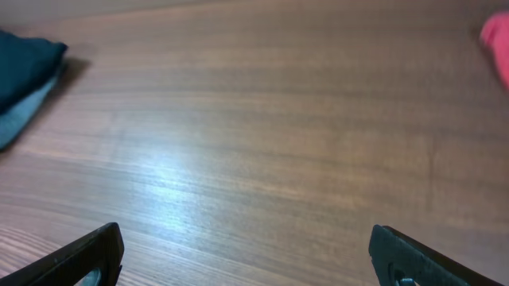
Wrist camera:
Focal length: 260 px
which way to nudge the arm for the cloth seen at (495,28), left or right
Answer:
right
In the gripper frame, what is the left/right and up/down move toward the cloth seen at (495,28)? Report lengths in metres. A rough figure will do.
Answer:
0.30 right / 0.07 up
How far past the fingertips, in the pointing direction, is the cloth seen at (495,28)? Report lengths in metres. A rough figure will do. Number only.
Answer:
0.27
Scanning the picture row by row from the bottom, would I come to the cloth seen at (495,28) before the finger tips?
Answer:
no
